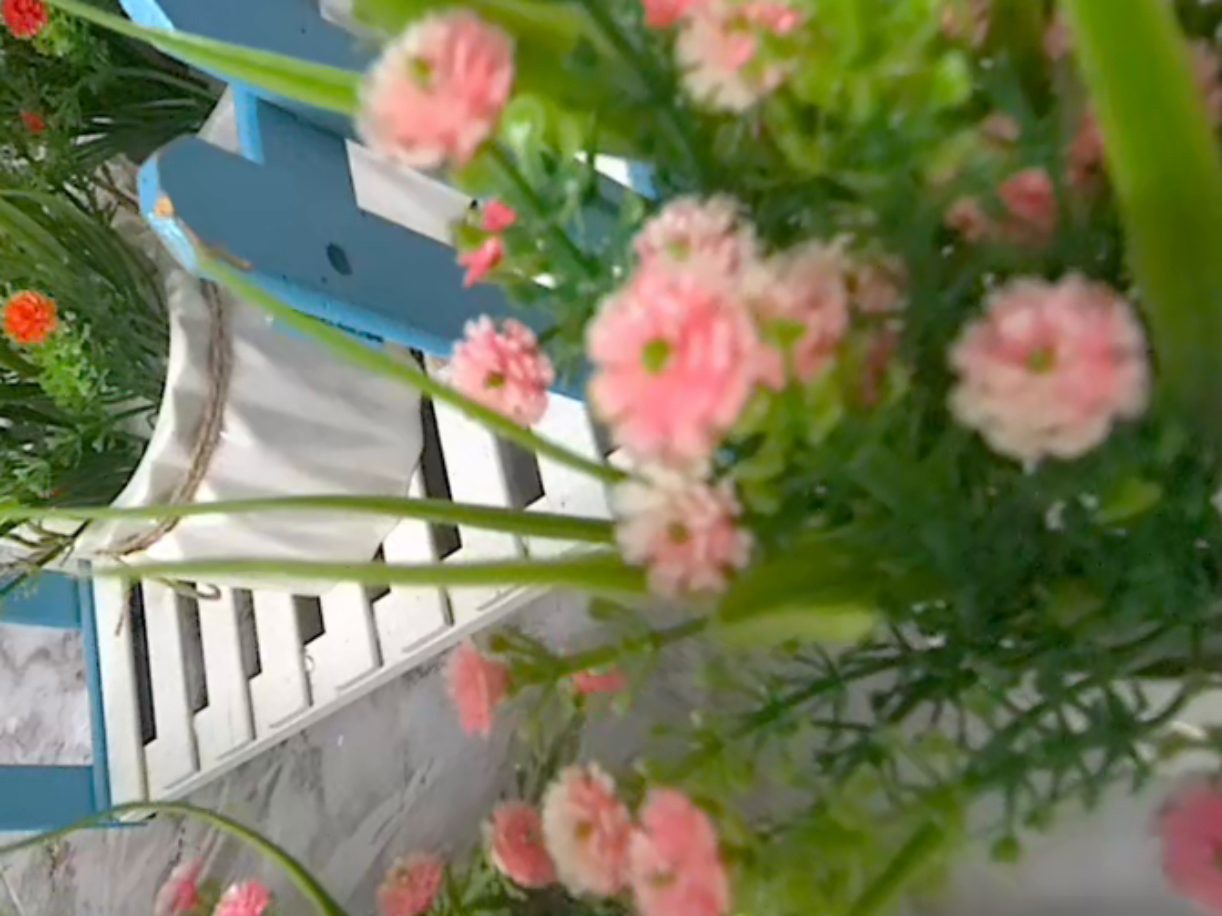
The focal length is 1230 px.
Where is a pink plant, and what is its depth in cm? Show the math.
Location: (1049, 354)
Edge pixels: (956, 378), (1148, 362)
Span in pixels = √((1148 − 956)² + (378 − 362)²) = 193 px
Physical span ≈ 1.2 cm
Distance from the camera = focal length × physical span ÷ span in pixels = 1230 × 1.2 ÷ 193 = 7.6 cm
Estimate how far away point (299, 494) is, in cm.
33.0
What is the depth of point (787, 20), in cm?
7.7
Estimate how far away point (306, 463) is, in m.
0.328
